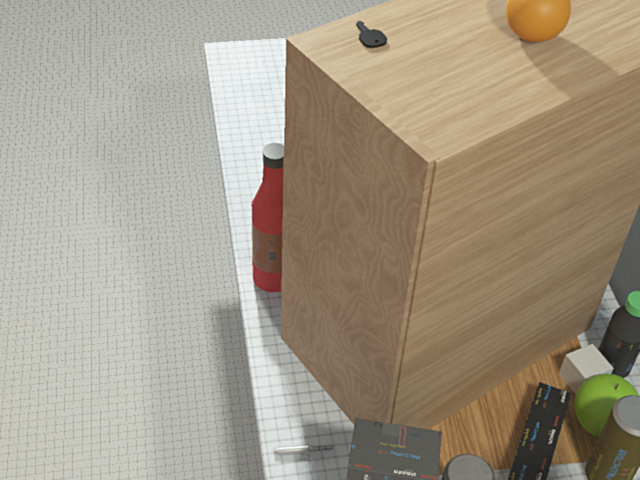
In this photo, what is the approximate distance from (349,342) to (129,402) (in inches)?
42.74

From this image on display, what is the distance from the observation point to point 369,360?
3.440ft

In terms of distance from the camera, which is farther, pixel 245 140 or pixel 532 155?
pixel 245 140

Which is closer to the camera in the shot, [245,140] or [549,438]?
[549,438]

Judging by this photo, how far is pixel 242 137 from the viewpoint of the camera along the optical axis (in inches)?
60.12

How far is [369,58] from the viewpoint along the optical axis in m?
0.90

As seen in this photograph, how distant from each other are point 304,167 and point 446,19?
20.7cm

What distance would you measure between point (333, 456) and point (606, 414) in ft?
1.07

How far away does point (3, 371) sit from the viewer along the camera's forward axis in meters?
2.08

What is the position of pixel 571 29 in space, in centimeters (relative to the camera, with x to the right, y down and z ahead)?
(25.0, -20.9, 94.2)

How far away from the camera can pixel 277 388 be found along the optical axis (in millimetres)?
1194

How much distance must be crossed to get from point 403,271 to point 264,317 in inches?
15.96

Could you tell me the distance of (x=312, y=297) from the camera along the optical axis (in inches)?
43.65

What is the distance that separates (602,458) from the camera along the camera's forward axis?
1072 mm

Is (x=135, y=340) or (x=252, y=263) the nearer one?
(x=252, y=263)

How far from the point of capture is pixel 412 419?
1110mm

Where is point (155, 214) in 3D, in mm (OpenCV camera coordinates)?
(-422, -65, 2433)
